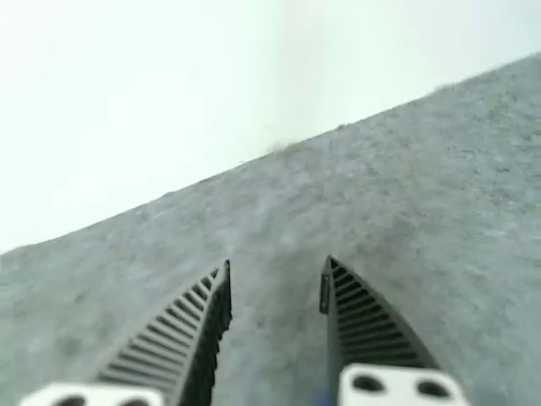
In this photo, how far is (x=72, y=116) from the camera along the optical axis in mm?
282

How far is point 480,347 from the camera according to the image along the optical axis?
171mm

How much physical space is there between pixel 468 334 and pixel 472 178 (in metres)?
0.093

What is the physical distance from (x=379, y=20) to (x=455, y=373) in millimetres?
232

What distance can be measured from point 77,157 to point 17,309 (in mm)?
117

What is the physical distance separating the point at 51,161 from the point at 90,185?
3.4cm

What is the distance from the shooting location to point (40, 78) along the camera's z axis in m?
0.262

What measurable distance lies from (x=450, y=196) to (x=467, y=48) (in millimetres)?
138

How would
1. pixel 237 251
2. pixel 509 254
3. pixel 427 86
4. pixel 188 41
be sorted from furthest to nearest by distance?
pixel 427 86
pixel 188 41
pixel 237 251
pixel 509 254

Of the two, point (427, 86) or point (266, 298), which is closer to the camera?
point (266, 298)

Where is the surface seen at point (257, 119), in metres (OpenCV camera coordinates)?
(-0.009, -0.066, 0.296)

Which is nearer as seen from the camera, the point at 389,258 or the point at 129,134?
the point at 389,258

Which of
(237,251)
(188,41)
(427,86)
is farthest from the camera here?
(427,86)

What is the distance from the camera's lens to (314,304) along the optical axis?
0.200 m

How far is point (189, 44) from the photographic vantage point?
26.3cm

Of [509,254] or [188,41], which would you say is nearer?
[509,254]

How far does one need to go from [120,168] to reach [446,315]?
0.254 metres

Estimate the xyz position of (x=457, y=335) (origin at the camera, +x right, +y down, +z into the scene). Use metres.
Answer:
(0.086, 0.060, 0.176)

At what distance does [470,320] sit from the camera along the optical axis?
7.01 inches

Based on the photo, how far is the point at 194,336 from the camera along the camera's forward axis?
89 mm

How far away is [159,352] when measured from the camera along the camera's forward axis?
0.277 ft

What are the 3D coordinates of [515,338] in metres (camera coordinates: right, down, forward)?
(0.109, 0.059, 0.169)

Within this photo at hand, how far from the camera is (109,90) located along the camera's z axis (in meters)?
0.274
